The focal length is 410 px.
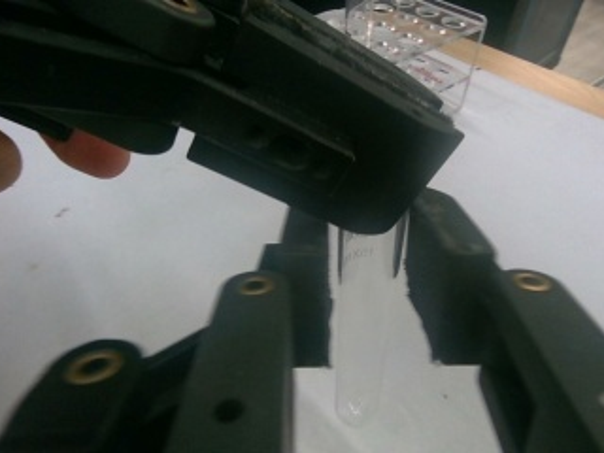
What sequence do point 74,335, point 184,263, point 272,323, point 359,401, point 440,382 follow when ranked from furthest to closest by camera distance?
point 184,263
point 74,335
point 440,382
point 359,401
point 272,323

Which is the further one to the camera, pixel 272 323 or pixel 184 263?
pixel 184 263

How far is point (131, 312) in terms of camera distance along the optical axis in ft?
0.67

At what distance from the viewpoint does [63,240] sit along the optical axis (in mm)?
239

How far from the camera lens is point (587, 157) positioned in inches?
11.06

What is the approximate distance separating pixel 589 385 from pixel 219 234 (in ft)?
0.69

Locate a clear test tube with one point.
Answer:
[363, 331]

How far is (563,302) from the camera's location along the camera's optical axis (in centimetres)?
6.2

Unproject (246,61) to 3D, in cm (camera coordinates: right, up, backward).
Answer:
(-0.9, 2.6, -6.5)

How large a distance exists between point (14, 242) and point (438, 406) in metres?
0.24

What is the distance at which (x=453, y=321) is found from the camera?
0.245 ft

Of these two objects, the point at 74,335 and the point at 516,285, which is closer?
the point at 516,285

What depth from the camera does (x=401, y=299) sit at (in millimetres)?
205

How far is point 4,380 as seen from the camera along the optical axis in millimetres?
184

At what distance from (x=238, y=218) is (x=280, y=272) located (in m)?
0.17

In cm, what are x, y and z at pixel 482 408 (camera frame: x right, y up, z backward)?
(7.6, -7.6, -16.5)

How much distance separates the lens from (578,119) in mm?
315

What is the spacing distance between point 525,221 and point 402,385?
0.13 meters
